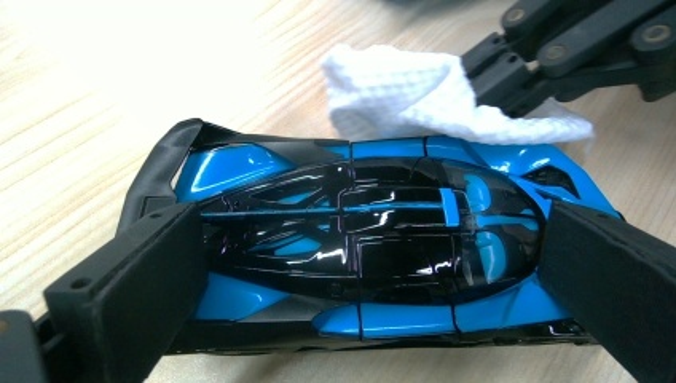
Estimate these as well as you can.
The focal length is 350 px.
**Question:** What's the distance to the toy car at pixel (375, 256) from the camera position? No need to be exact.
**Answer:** 8 centimeters

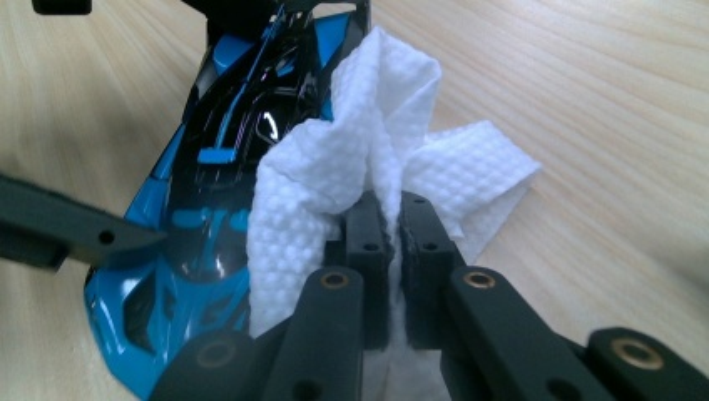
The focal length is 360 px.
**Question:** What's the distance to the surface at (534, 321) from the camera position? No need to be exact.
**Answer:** 5 centimeters

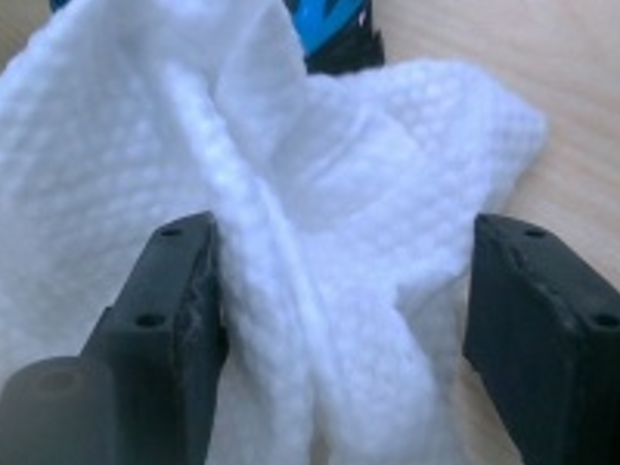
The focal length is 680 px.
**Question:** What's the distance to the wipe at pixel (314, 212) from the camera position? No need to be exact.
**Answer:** 10 centimeters

